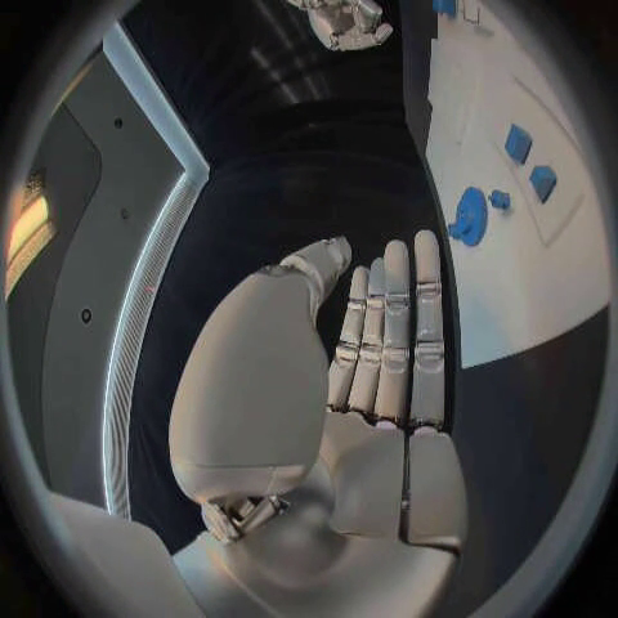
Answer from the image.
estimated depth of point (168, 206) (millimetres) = 1015
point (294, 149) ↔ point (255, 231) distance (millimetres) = 543
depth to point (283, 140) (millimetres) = 1018
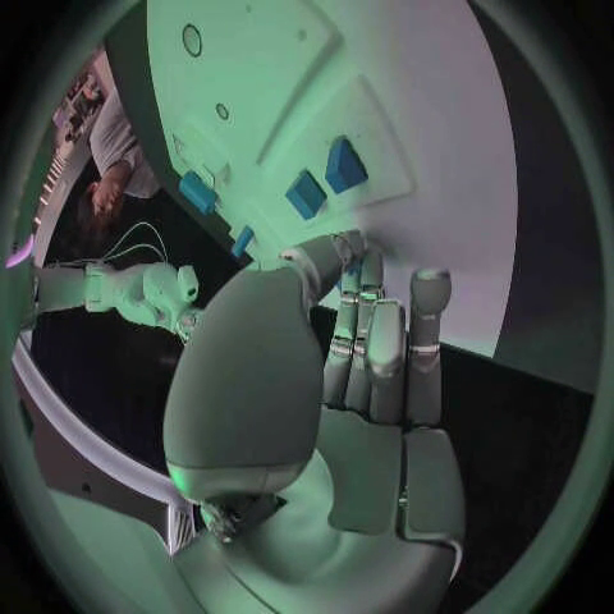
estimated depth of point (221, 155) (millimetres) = 141
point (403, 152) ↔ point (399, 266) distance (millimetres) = 80
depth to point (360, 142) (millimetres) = 70
